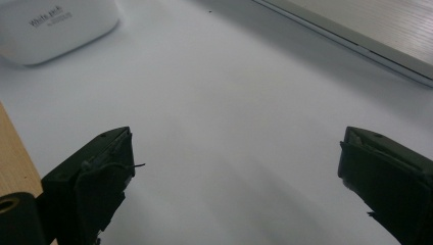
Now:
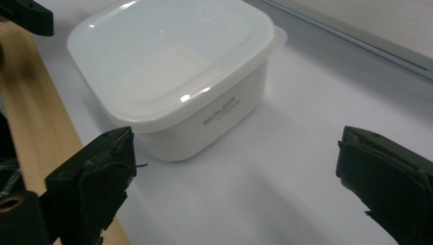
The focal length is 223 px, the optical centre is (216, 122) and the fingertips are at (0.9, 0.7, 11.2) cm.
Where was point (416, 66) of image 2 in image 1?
[348, 42]
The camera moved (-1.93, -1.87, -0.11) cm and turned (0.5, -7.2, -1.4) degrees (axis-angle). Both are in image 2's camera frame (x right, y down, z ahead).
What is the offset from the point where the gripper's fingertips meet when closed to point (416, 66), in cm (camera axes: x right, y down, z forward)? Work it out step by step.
In image 1: (348, 42)
Lens distortion: small
Corrected for the turn = (348, 42) rotated by (-0.5, 7.2, 1.4) degrees = (391, 41)
Disparity in x = 391 - 416 = -25 px
Pixels from centre = 391 - 216 = 175 px
Depth = (focal length × move right - pixels from centre × move ahead) / disparity = (223 × (-1.93) - 175 × (-0.11)) / (-25) = (-430.39 - (-19.25)) / (-25) = -411.14 / (-25) = 16.4 cm
Right of the camera ≈ 14.9 cm
Down from the camera ≈ -4.1 cm
Offset = (right, down, depth) - fingertips = (14.9, -4.1, 16.4) - (0.9, 0.7, 11.2) = (14.0, -4.8, 5.2) cm
If I closed now, would that point be between the fingertips? no
